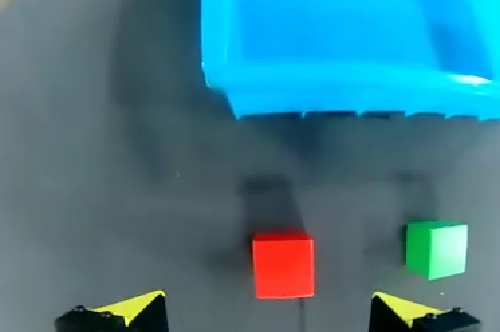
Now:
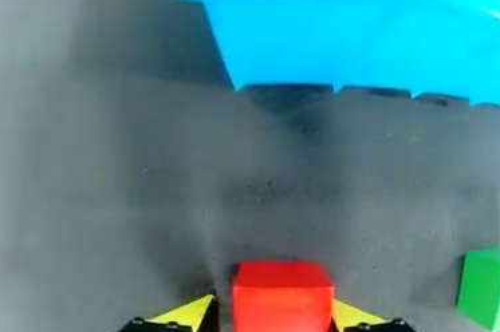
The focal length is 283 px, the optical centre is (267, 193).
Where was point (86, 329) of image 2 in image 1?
[127, 301]
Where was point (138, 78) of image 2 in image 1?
[162, 110]
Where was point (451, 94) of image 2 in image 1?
[389, 109]
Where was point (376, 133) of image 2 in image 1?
[332, 142]
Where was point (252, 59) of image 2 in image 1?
[247, 104]
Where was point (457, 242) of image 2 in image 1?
[400, 216]
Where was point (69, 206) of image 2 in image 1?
[113, 206]
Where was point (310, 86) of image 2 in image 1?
[286, 113]
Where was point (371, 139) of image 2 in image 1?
[329, 147]
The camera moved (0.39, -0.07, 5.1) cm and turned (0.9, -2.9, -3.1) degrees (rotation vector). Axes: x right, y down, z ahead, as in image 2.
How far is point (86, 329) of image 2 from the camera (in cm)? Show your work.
Match in image 1: (127, 301)
Lens distortion: too large to triangulate
Depth by eye: about 10.2 cm
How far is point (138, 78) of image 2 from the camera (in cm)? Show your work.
Match in image 1: (162, 110)
Lens distortion: too large to triangulate
Depth by eye: about 10.2 cm
